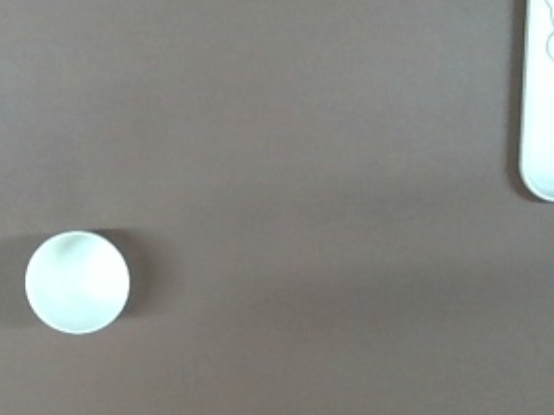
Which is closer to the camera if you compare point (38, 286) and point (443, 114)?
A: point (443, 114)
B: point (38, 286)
B: point (38, 286)
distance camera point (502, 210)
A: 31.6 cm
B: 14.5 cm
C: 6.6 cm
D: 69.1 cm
D: 69.1 cm
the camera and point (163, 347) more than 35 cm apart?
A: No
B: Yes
B: Yes
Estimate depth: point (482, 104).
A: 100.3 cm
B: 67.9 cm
B: 67.9 cm
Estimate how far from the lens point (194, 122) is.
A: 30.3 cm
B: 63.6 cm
B: 63.6 cm
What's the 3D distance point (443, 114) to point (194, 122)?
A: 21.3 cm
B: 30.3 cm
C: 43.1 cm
A: 21.3 cm
